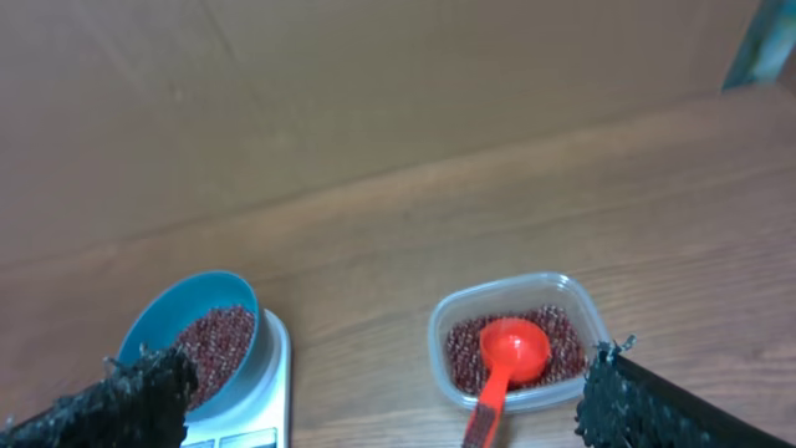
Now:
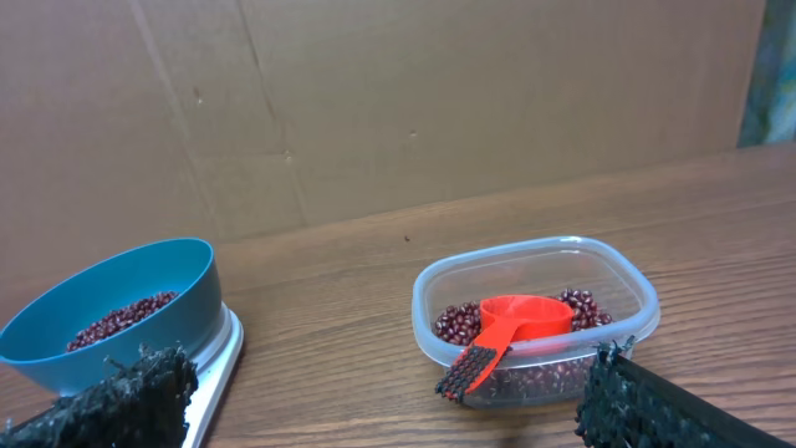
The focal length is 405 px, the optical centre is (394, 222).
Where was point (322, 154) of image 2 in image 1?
[315, 132]
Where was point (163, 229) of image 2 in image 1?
[173, 207]
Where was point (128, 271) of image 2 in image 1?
[180, 301]
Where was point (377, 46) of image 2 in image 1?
[359, 24]
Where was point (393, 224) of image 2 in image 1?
[392, 192]
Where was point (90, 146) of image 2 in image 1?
[77, 148]
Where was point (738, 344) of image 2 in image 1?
[667, 344]
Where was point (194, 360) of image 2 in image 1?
[263, 378]
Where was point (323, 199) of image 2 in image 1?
[322, 169]
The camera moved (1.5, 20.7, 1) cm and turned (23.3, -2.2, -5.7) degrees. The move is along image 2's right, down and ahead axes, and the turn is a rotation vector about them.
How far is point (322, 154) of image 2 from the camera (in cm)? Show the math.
Match in image 1: (315, 132)
Lens distortion: small
Corrected for the turn = (315, 132) rotated by (-23.3, 2.2, 5.7) degrees = (333, 292)
Shift in y = 292 − 154 = 138 px
Pixels from centre = 292 − 222 = 70 px
Depth = (focal length × move down − pixels from centre × move ahead) / shift = (405 × 20.7 − 70 × 1) / 138 = (8383.5 − 70) / 138 = 8313.5 / 138 = 60.2 cm
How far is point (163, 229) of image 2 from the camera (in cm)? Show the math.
Match in image 1: (173, 207)
Lens distortion: small
Corrected for the turn = (173, 207) rotated by (-23.3, 2.2, 5.7) degrees = (175, 354)
Shift in y = 354 − 229 = 125 px
Pixels from centre = 354 − 222 = 132 px
Depth = (focal length × move down − pixels from centre × move ahead) / shift = (405 × 20.7 − 132 × 1) / 125 = (8383.5 − 132) / 125 = 8251.5 / 125 = 66.0 cm
